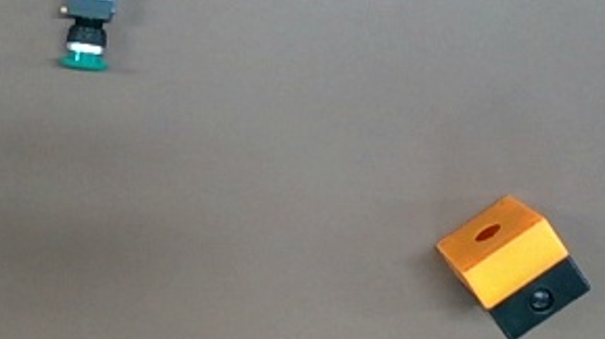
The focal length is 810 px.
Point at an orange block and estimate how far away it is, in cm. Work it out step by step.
Position in the image: (499, 252)
Endpoints: (462, 277), (547, 219)
Size in the image = √((547 - 462)² + (277 - 219)²) = 103 px
Physical size ≈ 7.3 cm
Depth = focal length · physical size / size in the image = 810 · 7.3 / 103 = 57.4 cm
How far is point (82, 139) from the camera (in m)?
0.638
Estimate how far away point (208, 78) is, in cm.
63.6
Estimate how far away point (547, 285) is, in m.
0.581
